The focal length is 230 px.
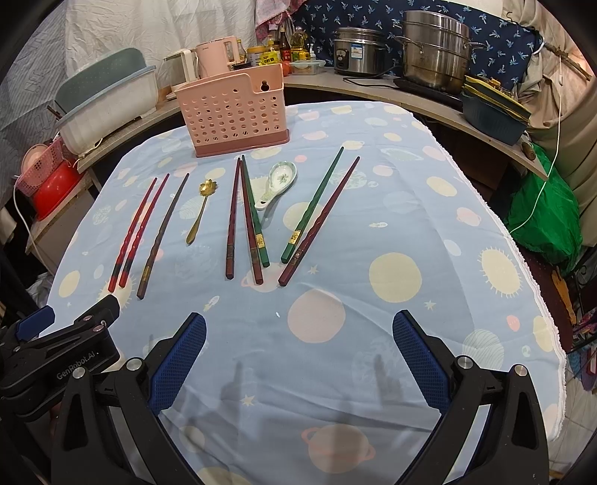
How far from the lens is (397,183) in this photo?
286 millimetres

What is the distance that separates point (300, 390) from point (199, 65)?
1.164m

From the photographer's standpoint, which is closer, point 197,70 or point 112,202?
point 112,202

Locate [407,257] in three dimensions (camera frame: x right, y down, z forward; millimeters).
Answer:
(106, 7, 212)

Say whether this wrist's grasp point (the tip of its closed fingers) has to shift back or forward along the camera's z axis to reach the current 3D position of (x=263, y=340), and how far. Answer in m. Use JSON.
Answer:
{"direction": "forward", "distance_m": 0.047}

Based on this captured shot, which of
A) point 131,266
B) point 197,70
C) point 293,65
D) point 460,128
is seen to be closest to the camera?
point 131,266

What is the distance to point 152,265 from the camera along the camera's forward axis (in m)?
0.238

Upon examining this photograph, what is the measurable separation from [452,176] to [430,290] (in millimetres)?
231

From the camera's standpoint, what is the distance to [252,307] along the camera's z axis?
0.651 ft

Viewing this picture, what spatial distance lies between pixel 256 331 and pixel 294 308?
0.038 m

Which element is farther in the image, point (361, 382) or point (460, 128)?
point (460, 128)

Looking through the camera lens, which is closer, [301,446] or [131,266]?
[301,446]

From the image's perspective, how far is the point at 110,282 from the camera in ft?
0.733

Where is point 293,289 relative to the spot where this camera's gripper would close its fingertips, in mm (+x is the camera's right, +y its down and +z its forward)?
(-7, -2, 77)

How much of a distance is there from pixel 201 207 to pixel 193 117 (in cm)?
18.5

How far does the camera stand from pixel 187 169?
14.53 inches

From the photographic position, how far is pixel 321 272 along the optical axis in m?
0.215

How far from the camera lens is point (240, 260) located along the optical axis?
234mm

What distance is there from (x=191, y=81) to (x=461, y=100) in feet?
3.407

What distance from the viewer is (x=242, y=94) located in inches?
11.97

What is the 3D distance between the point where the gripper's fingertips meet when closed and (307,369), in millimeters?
60

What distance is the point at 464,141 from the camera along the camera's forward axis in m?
0.552

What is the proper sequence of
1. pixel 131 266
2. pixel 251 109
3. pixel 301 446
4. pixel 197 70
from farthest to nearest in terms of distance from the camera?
pixel 197 70 → pixel 251 109 → pixel 131 266 → pixel 301 446

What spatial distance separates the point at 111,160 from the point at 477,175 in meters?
1.221

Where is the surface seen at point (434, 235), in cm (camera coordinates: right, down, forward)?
(14.8, -1.7, 22.5)

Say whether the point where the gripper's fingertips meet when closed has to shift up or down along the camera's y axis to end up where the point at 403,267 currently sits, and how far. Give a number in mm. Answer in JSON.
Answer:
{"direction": "up", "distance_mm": 21}

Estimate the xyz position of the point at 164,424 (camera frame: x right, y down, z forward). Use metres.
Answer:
(-0.112, 0.144, 0.126)
